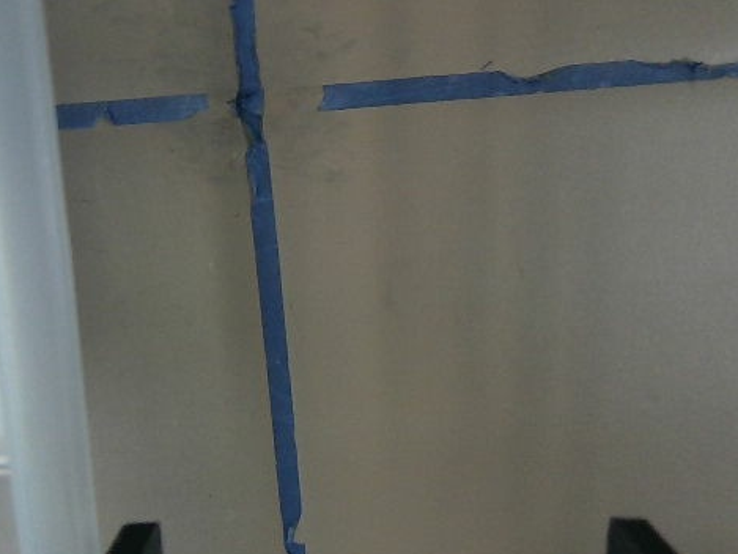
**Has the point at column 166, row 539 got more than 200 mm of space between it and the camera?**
Yes

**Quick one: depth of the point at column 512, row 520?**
35.7 cm

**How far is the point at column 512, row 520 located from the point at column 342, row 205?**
17.4 cm

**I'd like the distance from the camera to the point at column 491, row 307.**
32.8 cm

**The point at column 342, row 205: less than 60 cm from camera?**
Yes

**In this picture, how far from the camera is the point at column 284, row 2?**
28.9 cm

